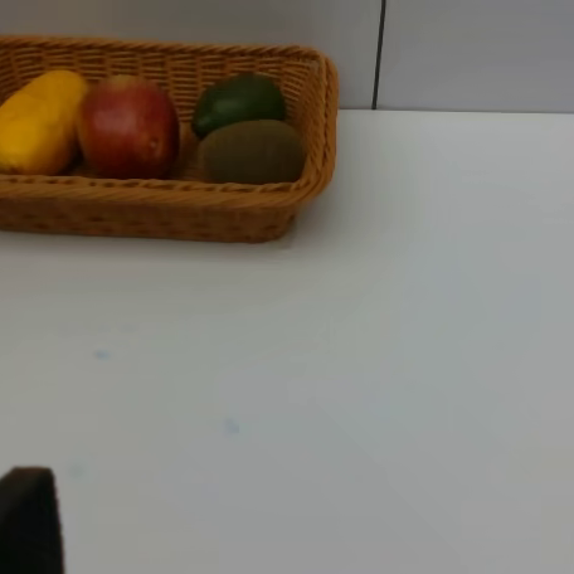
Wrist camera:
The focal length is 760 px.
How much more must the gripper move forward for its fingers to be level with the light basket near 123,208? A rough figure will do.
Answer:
402 millimetres
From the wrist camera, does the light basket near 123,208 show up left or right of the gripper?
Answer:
left
